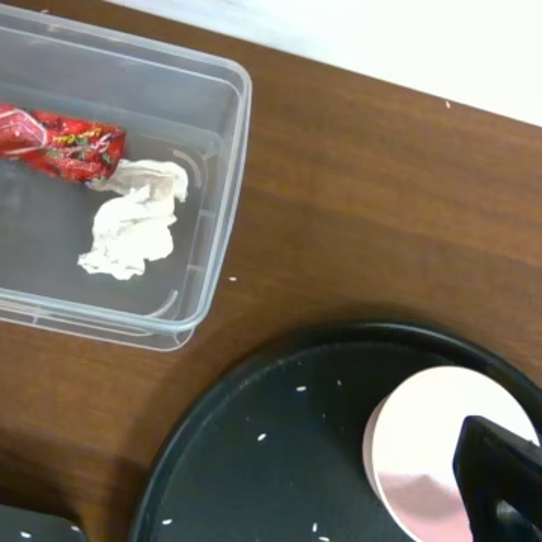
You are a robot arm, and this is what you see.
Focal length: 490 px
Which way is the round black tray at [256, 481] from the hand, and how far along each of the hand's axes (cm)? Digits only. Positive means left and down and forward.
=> (-2.4, +21.5, +17.6)
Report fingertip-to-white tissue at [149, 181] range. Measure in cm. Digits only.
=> 30.2
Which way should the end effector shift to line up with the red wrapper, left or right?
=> left
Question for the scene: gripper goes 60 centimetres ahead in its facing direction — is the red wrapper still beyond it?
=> no
